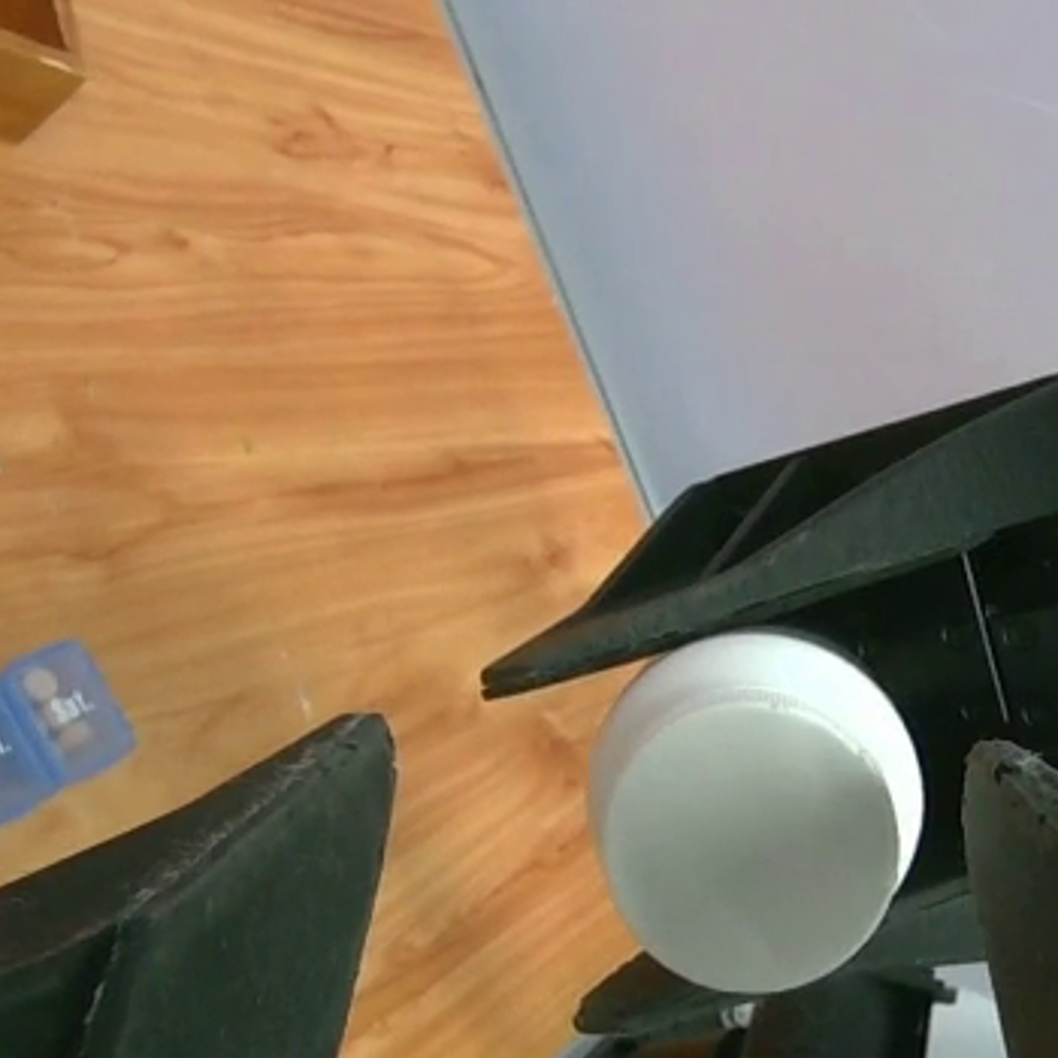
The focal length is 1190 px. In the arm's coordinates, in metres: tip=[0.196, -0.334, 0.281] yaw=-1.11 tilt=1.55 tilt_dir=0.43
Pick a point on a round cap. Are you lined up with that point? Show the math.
Round cap: at (754, 784)
Spot straight below the gripper: (662, 766)
Error right in the image ≈ 0.010 m
Error up in the image ≈ 0.000 m
Image right, in the arm's axes = (cos(yaw), sin(yaw)) = (cos(-1.11), sin(-1.11)) = (0.445, -0.896)
Image up, in the arm's axes = (-sin(yaw), cos(yaw)) = (0.896, 0.445)
Move = error right * image right + error up * image up = 0.010 * (0.445, -0.896) + 0.000 * (0.896, 0.445) = (0.004, -0.009) m
Goal = tip + move = (0.196, -0.334) + (0.004, -0.009) = (0.200, -0.343) m
Distance to move = sqrt(0.004^2 + (-0.009)^2) = 0.010 m
Lined up (within 0.02 m)? 0.010 < 0.02, so yes
